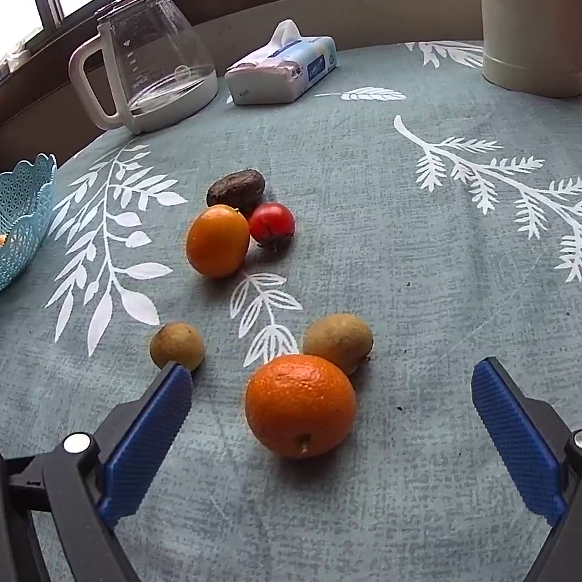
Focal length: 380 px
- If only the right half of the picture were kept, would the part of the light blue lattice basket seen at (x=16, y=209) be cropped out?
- Yes.
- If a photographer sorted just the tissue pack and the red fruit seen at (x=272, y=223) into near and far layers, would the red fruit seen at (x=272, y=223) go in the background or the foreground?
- The foreground.
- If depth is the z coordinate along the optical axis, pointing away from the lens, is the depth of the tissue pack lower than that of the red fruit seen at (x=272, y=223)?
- No.
